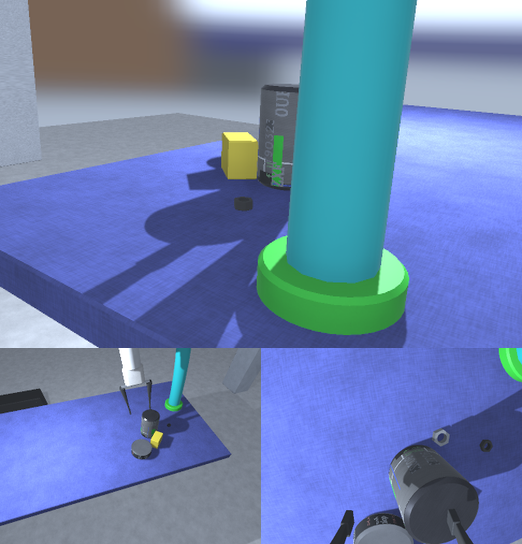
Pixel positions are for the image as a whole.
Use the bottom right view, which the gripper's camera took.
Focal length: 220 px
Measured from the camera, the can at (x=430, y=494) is 180 mm away.
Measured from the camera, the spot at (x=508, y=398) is 283 mm away.
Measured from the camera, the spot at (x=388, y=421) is 270 mm away.
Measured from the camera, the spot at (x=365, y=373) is 250 mm away.
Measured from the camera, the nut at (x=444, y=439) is 280 mm away.
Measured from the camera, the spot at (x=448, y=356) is 257 mm away.
